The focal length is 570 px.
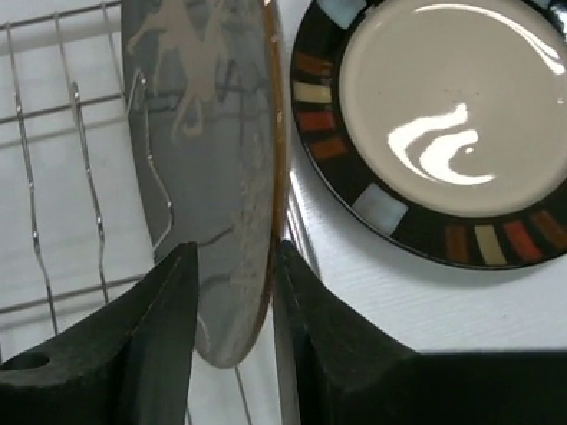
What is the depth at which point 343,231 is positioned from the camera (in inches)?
13.75

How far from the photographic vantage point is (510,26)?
37.6 centimetres

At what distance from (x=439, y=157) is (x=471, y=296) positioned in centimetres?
8.6

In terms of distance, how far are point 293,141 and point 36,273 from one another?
174 mm

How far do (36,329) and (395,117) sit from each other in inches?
9.82

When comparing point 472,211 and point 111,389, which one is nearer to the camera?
point 111,389

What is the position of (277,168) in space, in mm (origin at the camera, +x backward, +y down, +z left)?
(-148, -12, 2)

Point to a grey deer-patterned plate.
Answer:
[201, 94]

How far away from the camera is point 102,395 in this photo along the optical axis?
6.3cm

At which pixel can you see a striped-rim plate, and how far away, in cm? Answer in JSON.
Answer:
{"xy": [460, 94], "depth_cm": 36.4}

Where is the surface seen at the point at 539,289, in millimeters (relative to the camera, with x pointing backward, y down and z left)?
(-352, 46, -154)

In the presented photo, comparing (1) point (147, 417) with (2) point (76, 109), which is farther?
(2) point (76, 109)

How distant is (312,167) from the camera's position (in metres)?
0.355

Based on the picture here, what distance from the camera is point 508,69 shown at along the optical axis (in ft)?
1.216

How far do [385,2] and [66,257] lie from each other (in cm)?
25.8

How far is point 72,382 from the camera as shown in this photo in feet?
0.201

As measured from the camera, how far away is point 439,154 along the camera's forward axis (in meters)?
0.354

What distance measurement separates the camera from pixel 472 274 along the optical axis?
1.150 feet

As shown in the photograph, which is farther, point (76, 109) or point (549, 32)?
point (549, 32)
